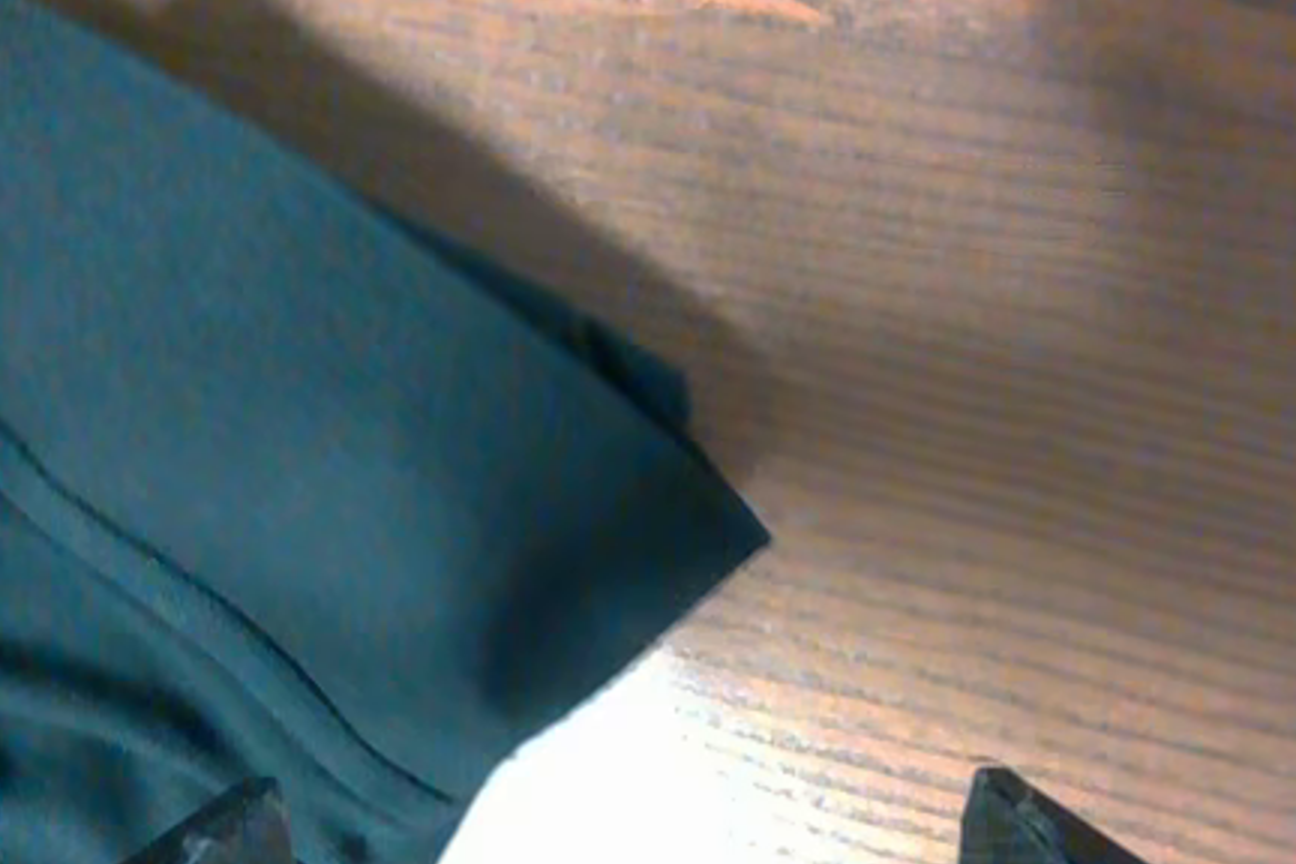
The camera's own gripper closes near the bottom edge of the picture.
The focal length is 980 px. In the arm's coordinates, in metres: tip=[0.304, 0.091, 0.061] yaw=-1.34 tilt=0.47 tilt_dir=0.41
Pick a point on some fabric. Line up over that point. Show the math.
Fabric: at (283, 511)
Spot straight below the gripper: (658, 714)
Gap right in the picture ≈ -0.064 m
Gap up in the picture ≈ 0.034 m
Picture right, in the arm's axes = (cos(yaw), sin(yaw)) = (cos(-1.34), sin(-1.34)) = (0.229, -0.973)
Picture up, in the arm's axes = (-sin(yaw), cos(yaw)) = (0.973, 0.229)
Move = gap right × picture right + gap up × picture up = -0.064 × (0.229, -0.973) + 0.034 × (0.973, 0.229) = (0.018, 0.070) m
Target = tip + move = (0.304, 0.091) + (0.018, 0.070) = (0.322, 0.161) m
Distance to move = √(0.018² + 0.070²) = 0.072 m
Lined up before the move (within 0.02 m)? 0.072 ≥ 0.02, so no
